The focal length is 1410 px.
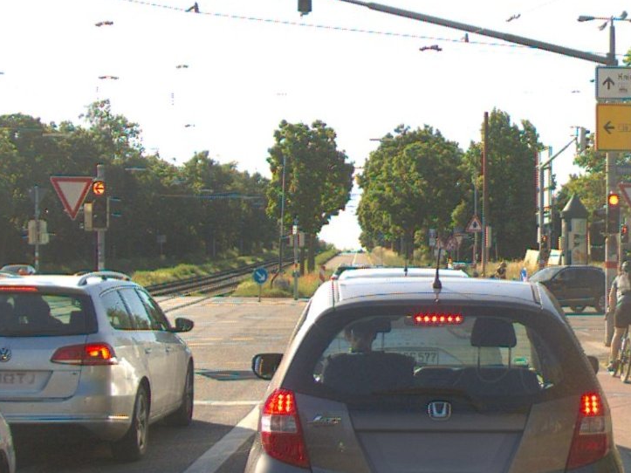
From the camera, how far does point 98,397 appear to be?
1108cm

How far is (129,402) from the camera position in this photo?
1137cm

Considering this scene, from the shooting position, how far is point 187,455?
12137mm

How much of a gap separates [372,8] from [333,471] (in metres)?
22.6

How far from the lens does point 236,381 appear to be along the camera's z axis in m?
20.3

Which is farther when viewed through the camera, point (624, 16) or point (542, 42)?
point (624, 16)

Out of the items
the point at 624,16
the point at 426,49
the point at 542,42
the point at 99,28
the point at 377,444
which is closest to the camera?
the point at 377,444

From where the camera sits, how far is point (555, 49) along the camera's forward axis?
25679 mm

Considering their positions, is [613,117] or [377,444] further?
[613,117]

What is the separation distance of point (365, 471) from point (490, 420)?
550 millimetres

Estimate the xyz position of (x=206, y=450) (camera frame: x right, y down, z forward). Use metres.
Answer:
(-0.95, 1.79, 12.45)

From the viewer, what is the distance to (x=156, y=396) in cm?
1237

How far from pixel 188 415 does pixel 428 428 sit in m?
9.04

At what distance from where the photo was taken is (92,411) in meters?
11.0

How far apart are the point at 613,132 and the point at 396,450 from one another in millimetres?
24753

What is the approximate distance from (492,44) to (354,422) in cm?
2016

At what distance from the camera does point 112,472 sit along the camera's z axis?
11232 millimetres

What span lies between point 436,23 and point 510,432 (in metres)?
23.1

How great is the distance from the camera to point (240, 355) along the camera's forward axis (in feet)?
87.0

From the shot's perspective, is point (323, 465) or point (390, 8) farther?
point (390, 8)

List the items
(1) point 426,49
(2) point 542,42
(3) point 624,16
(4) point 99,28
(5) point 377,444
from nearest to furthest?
1. (5) point 377,444
2. (4) point 99,28
3. (1) point 426,49
4. (2) point 542,42
5. (3) point 624,16

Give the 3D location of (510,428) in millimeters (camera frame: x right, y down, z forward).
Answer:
(794, 746, 5703)

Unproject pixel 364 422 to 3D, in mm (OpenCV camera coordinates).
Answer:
(197, 714, 5658)
